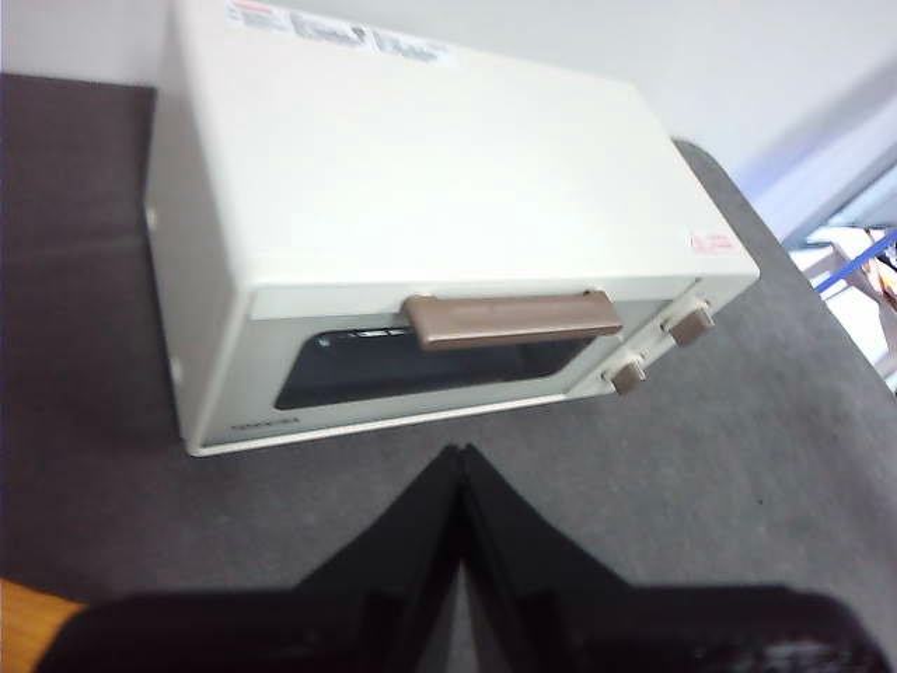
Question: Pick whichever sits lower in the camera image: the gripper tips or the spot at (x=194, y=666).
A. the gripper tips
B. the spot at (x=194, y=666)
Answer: B

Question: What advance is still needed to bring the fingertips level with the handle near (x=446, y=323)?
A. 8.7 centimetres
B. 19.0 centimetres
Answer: B

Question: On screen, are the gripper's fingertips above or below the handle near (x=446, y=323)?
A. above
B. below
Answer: B

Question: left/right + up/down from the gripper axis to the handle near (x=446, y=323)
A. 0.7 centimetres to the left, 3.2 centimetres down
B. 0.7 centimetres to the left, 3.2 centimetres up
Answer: A

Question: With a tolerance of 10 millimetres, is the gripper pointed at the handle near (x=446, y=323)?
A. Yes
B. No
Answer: B

